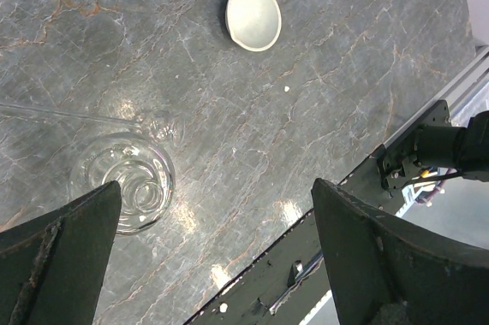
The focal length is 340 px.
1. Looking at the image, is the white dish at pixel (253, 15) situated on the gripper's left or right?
Right
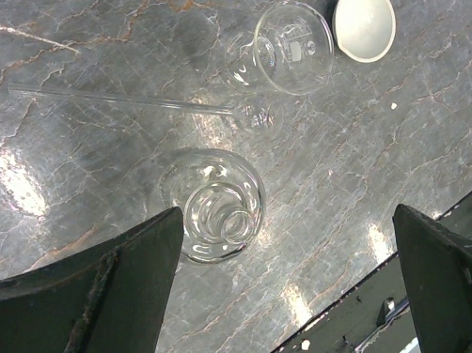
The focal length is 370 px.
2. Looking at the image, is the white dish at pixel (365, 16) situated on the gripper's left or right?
Right
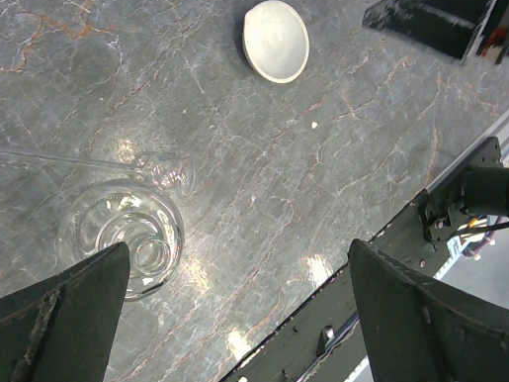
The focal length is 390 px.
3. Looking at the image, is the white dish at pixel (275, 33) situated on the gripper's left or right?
Right
